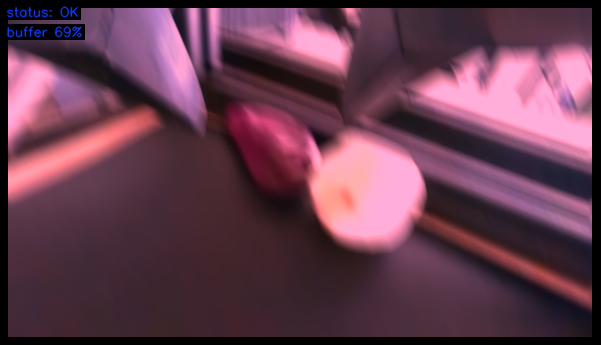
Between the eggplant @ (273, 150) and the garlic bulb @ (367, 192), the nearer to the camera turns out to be the garlic bulb.
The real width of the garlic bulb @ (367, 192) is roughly 3.9 centimetres.
